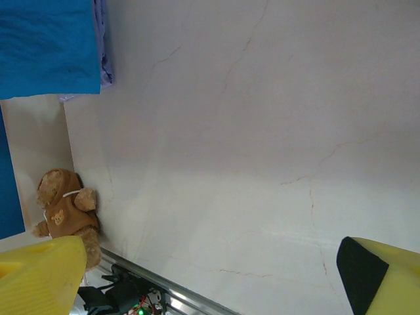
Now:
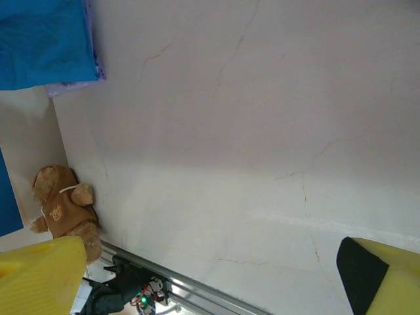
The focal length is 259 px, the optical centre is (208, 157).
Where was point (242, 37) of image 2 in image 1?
[250, 39]
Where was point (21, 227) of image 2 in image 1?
[23, 230]
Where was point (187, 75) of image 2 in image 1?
[194, 78]
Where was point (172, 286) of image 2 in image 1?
[171, 298]
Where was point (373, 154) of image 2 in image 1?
[385, 157]
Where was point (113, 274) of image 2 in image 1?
[111, 284]
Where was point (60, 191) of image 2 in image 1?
[63, 195]
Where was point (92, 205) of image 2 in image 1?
[94, 211]
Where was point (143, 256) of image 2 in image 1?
[143, 265]
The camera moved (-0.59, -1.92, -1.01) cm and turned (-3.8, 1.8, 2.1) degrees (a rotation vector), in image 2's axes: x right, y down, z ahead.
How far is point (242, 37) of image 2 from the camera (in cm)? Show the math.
Match in image 1: (250, 39)
Lens distortion: small
Corrected for the turn = (250, 39) rotated by (3.8, -1.8, -2.1) degrees = (238, 17)
Shift in y = 17 - 37 = -20 px
Pixels from centre = 17 - 157 = -140 px
Depth = (focal length · move down - pixels from centre · move ahead) / shift = (259 · (-1.92) - (-140) · (-1.01)) / (-20) = (-497.28 - 141.4) / (-20) = -638.68 / (-20) = 31.9 cm
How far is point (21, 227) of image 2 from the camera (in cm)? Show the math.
Match in image 1: (23, 230)
Lens distortion: small
Corrected for the turn = (23, 230) rotated by (3.8, -1.8, -2.1) degrees = (16, 220)
Shift in y = 220 - 227 = -7 px, too small to triangulate
Depth ≈ 68.6 cm
